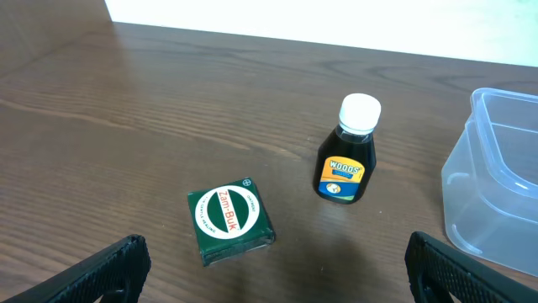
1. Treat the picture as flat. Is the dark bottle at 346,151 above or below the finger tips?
above
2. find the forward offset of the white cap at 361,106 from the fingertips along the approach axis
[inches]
5 in
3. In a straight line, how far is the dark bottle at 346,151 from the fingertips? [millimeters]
159 mm
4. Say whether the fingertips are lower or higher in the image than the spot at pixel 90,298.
higher
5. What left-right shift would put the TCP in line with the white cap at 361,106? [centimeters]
right: 7 cm
